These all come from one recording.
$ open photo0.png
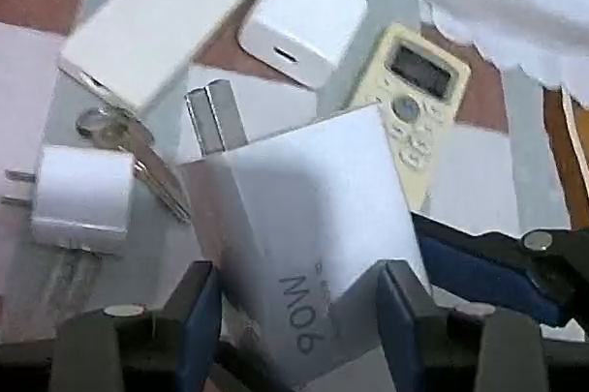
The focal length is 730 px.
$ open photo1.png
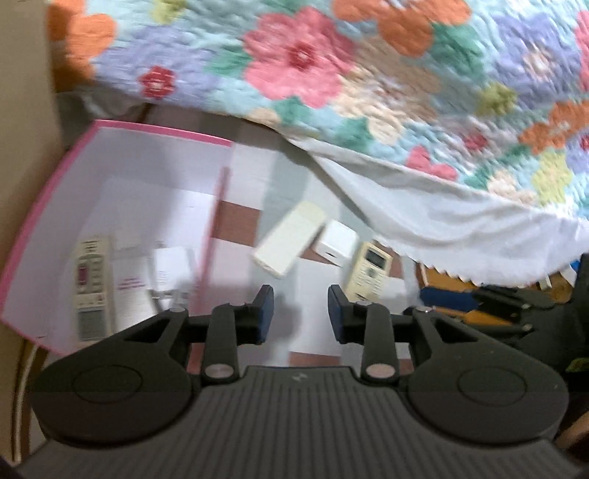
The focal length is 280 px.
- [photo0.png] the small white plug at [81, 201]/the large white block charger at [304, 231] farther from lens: the small white plug
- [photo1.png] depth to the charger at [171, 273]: 290 mm
